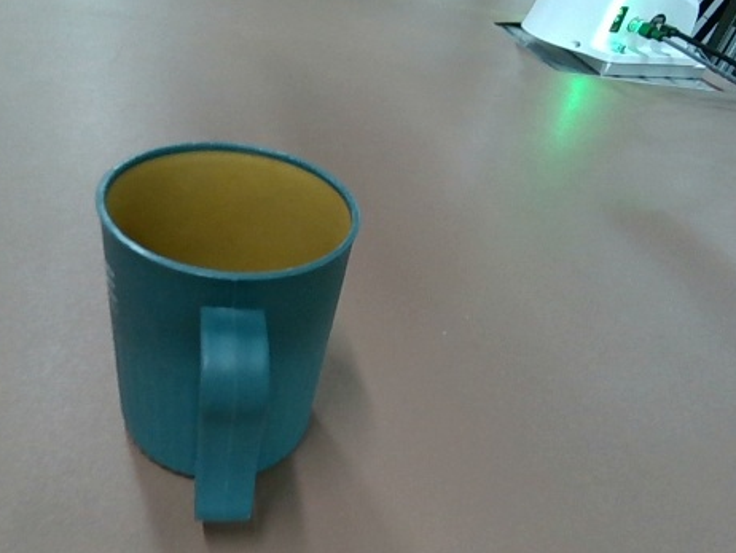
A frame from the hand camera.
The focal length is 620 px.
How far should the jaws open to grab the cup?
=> 6.9 centimetres
